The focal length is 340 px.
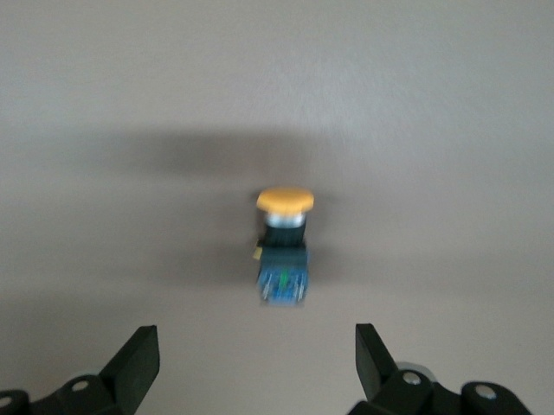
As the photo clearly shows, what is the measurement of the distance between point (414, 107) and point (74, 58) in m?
0.240

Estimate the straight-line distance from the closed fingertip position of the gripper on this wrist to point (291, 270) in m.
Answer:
0.074

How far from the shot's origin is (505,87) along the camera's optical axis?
23.1cm

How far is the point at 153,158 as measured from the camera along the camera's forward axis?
0.807ft

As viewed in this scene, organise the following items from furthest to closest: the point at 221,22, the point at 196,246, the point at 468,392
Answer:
1. the point at 196,246
2. the point at 221,22
3. the point at 468,392

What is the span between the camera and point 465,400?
9.5cm

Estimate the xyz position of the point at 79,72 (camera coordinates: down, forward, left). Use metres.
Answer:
(-0.096, 0.232, 0.140)

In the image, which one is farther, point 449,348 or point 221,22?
point 449,348

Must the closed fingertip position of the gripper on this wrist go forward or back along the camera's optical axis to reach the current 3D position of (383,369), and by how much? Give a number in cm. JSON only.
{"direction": "back", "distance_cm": 5.1}

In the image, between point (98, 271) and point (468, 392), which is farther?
point (98, 271)

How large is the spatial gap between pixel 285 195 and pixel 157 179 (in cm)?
9.7

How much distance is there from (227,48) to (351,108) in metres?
0.095

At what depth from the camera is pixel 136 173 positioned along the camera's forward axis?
249 millimetres

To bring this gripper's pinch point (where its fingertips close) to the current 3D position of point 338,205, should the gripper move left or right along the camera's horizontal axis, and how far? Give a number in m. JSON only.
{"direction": "right", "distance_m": 0.055}

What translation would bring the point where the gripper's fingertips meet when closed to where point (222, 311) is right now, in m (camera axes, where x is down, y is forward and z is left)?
(0.025, 0.112, 0.036)

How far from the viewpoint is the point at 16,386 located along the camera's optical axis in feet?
0.972

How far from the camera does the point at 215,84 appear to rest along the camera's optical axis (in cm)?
23.3

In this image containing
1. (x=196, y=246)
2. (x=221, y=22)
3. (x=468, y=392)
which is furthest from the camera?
(x=196, y=246)

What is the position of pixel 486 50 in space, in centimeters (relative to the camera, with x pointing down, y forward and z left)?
(-10.8, 22.5, -14.1)

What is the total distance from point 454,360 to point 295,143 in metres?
0.228

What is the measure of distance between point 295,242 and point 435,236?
11.0cm

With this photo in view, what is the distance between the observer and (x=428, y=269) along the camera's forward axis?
0.264 m

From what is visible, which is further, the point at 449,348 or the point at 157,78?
the point at 449,348

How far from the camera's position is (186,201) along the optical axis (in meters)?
0.253

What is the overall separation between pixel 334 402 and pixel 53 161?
30.5 centimetres

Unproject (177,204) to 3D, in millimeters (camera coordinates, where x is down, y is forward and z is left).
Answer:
(-3, 254, 78)

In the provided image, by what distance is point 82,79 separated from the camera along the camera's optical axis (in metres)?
0.233
